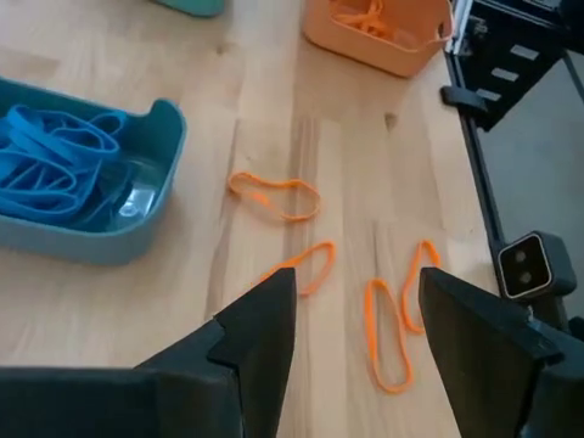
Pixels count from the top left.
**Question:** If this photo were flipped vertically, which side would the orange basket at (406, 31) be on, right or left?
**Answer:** right

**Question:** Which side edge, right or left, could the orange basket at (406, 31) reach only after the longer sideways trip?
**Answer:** left

